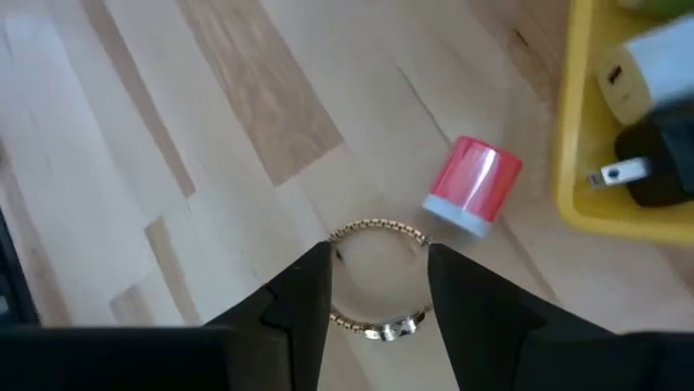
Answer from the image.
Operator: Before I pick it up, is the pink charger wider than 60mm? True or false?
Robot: false
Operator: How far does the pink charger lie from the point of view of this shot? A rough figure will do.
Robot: I'd estimate 138mm.
